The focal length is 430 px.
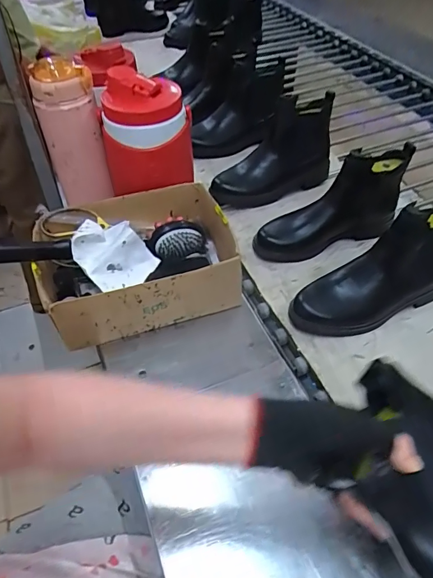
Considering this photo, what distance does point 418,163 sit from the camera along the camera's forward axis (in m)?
0.934

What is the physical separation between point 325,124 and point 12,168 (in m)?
0.757

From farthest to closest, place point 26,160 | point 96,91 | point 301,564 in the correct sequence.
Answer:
point 26,160
point 96,91
point 301,564

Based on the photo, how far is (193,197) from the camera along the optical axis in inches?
27.99

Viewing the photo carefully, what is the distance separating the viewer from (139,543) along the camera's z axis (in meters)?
0.479

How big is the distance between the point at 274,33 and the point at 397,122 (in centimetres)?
72.0

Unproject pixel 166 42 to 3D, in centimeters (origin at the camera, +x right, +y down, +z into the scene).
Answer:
(-16.4, -81.4, 142.0)

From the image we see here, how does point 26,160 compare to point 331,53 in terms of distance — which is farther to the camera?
point 331,53

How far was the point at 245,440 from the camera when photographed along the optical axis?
337mm

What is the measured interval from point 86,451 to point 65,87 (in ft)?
1.735

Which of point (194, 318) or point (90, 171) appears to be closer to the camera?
point (194, 318)

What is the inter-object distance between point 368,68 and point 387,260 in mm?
949

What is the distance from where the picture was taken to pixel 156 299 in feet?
1.908

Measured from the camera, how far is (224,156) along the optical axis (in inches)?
39.27

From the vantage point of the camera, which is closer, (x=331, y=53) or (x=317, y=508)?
(x=317, y=508)

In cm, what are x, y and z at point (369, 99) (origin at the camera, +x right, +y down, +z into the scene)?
(40.7, -50.6, 114.4)

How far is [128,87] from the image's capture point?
0.632 metres

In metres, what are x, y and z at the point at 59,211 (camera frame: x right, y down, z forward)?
(-0.241, -0.118, 0.659)

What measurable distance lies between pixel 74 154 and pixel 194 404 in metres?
0.539

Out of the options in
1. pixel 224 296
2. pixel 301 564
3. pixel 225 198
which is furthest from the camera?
pixel 225 198

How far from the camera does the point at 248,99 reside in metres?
0.940

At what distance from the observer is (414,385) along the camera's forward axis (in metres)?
0.383

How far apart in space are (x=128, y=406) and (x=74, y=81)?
52.4 centimetres
